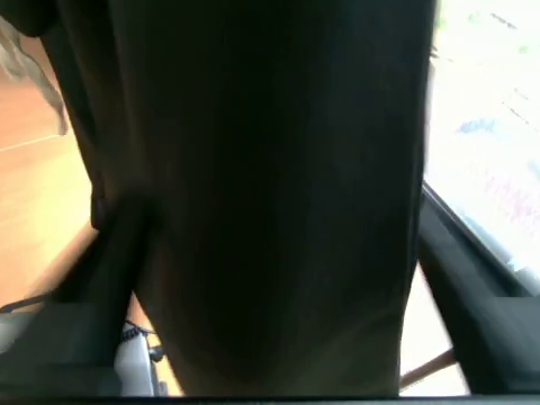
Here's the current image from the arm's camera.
Give me the depth of the point at (37, 277).
a: 107.2 cm
b: 168.2 cm
a
Give me the depth of the point at (26, 249).
a: 61.8 cm
b: 111.8 cm
b
Give me the depth of the point at (530, 244).
a: 69.6 cm
b: 114.2 cm
c: 25.9 cm
d: 42.4 cm
b
Give me the depth of the point at (161, 385).
a: 45.3 cm
b: 81.6 cm
c: 147.0 cm
d: 25.2 cm
b
Give me the depth of the point at (27, 282).
a: 105.4 cm
b: 58.3 cm
c: 32.3 cm
a
